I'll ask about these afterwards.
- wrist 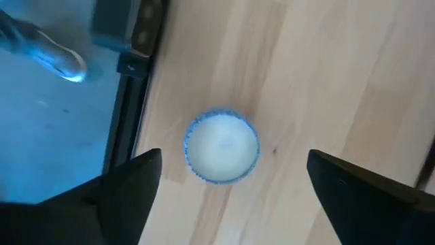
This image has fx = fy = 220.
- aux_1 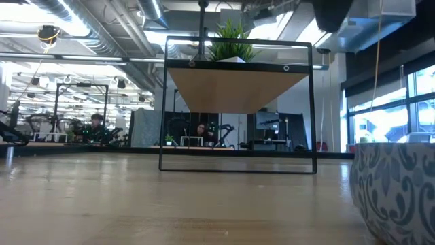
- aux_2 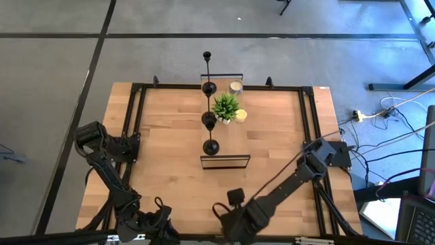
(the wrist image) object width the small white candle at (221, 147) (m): 0.060
